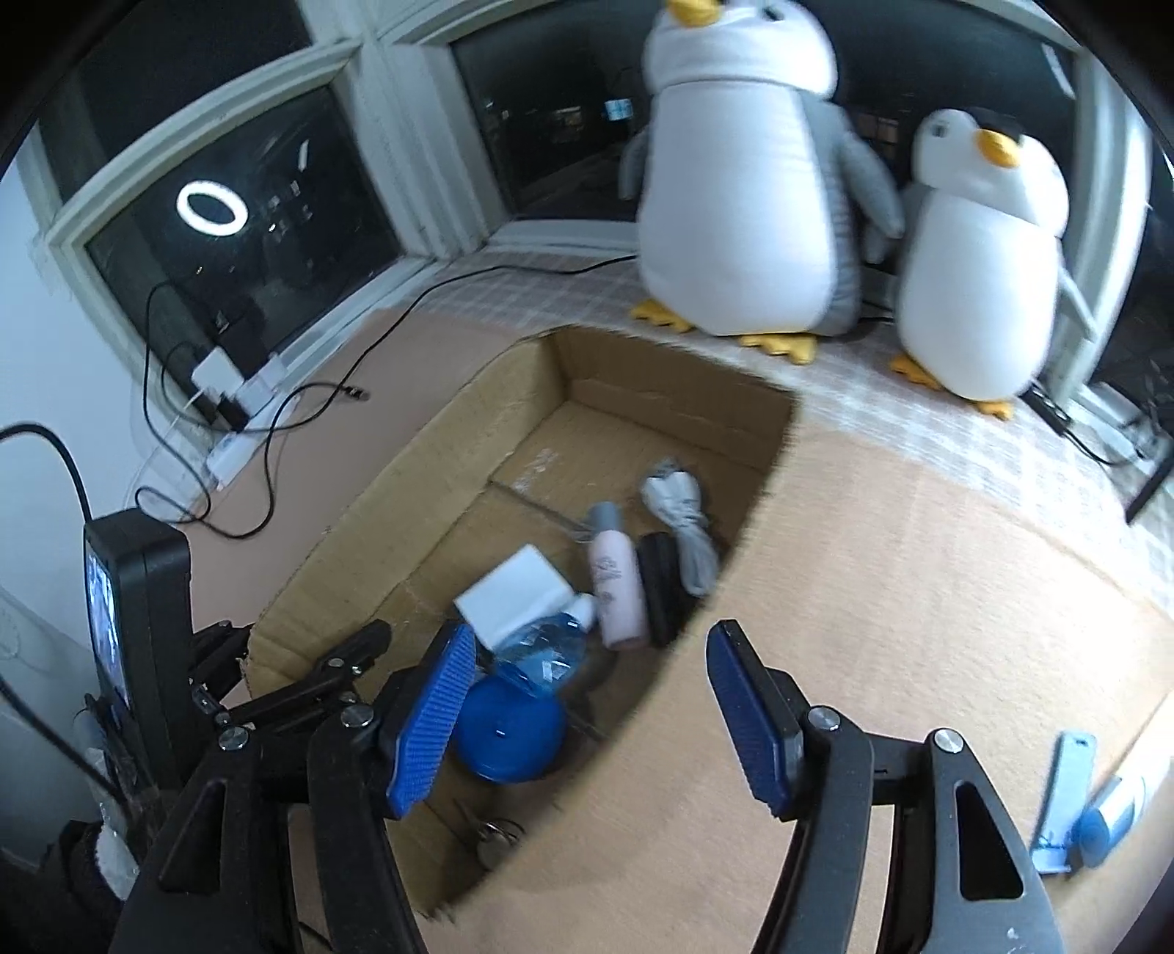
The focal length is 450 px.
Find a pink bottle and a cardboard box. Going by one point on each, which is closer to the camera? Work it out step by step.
Pink bottle: at (613, 555), depth ≈ 20.4 cm
Cardboard box: at (564, 422), depth ≈ 28.4 cm
Compare the depths: 20.4 < 28.4
Answer: pink bottle
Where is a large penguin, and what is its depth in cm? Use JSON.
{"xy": [743, 227], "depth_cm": 23.1}
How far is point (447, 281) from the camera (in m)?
0.471
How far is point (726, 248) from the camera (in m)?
0.246
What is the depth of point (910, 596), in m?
0.181
